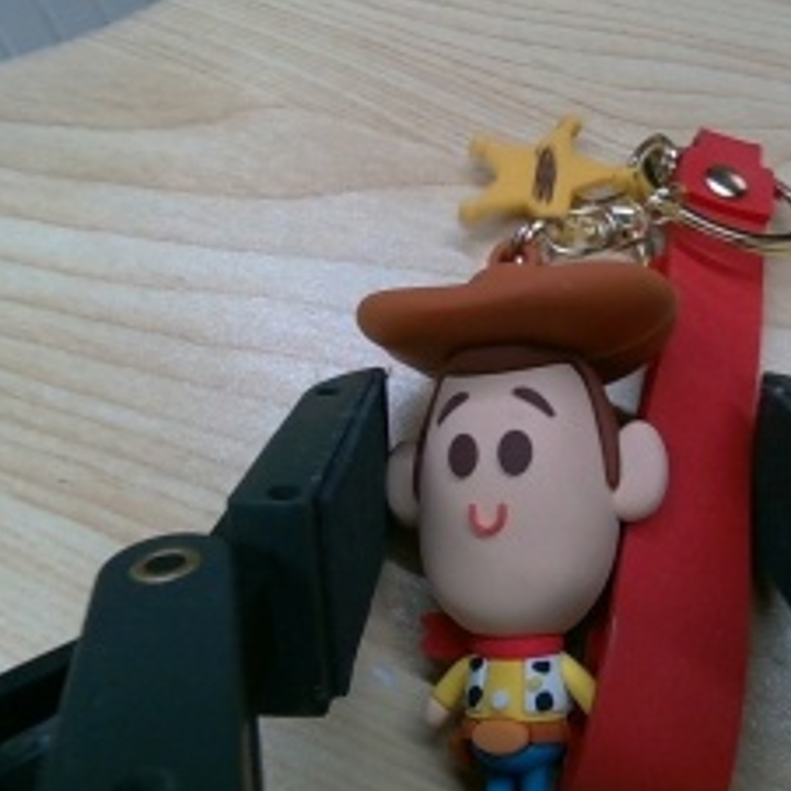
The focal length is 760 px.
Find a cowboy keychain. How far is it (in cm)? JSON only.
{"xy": [523, 477], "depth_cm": 7.9}
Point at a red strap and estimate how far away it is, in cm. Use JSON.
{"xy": [652, 754], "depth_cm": 7.6}
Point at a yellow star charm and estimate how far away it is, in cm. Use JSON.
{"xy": [544, 173], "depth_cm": 13.2}
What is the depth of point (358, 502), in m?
0.080
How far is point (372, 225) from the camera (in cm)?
13.3
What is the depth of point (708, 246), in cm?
11.9
